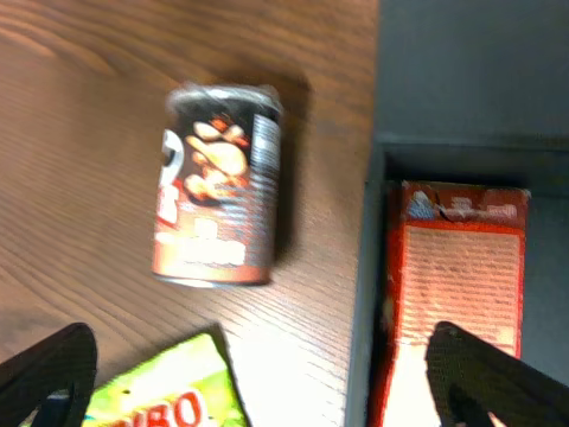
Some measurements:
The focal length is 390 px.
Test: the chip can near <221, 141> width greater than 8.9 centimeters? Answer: no
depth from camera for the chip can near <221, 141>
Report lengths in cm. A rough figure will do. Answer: 19
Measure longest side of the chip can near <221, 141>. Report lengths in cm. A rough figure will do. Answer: 10
